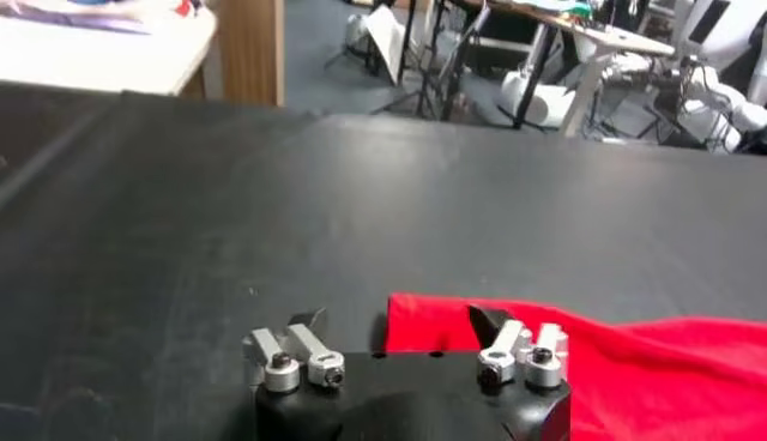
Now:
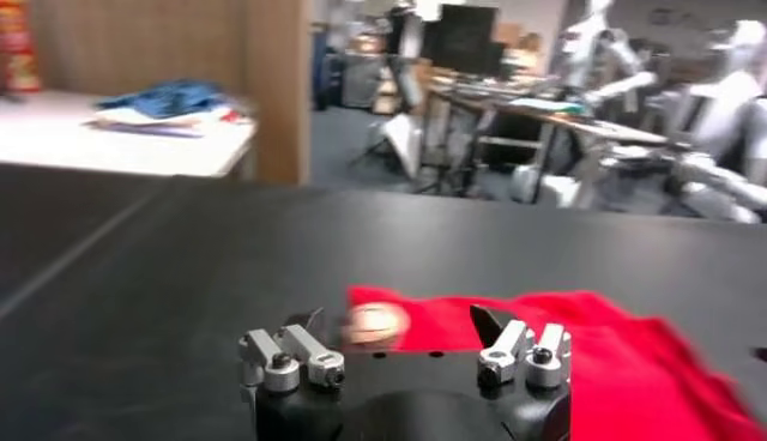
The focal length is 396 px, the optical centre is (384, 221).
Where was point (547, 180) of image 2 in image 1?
[536, 90]
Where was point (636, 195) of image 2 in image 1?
[621, 107]
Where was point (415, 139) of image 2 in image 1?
[398, 36]
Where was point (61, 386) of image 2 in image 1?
out of view
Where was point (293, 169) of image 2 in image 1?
[266, 76]
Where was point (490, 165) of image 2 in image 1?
[476, 70]
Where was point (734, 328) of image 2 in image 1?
out of view
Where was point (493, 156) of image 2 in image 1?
[480, 59]
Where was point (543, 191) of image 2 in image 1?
[531, 102]
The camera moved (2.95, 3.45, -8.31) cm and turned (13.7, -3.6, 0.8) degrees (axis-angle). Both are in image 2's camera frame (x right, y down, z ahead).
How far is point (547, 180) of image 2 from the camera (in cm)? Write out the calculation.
Match in image 1: (536, 90)
Lens distortion: small
Corrected for the turn = (536, 90) rotated by (-13.7, 3.6, -0.8) degrees = (556, 185)
Parallax in x = 556 - 547 = 9 px, too small to triangulate
Estimated depth ~ 270.9 cm
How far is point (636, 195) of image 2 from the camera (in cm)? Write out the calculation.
Match in image 1: (621, 107)
Lens distortion: small
Corrected for the turn = (621, 107) rotated by (-13.7, 3.6, -0.8) degrees = (645, 199)
Parallax in x = 645 - 636 = 9 px, too small to triangulate
Estimated depth ~ 339.4 cm
